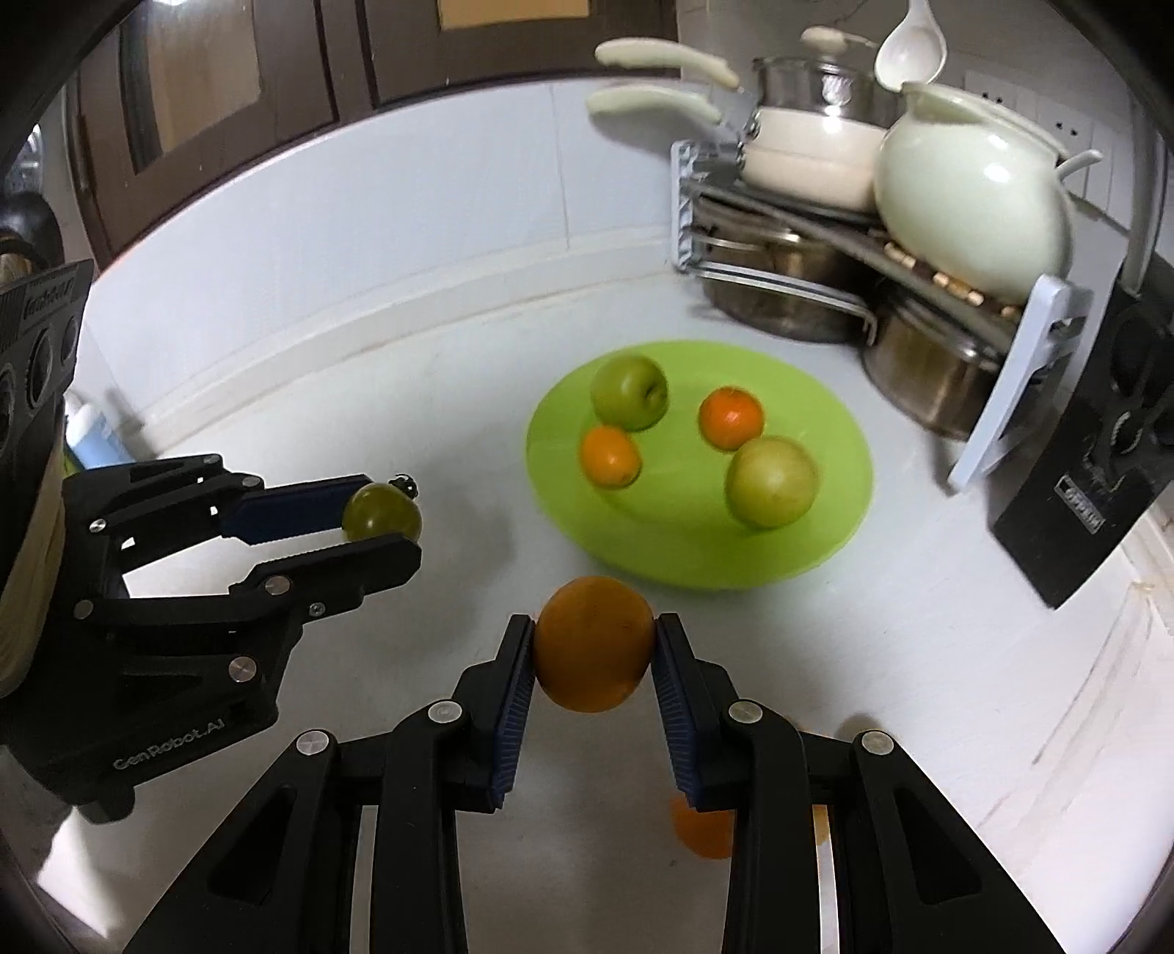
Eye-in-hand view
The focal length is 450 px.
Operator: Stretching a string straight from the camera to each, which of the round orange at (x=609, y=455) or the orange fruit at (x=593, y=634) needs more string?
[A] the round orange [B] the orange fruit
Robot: A
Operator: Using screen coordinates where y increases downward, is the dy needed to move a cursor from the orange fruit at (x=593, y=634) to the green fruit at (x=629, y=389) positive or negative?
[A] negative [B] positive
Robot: A
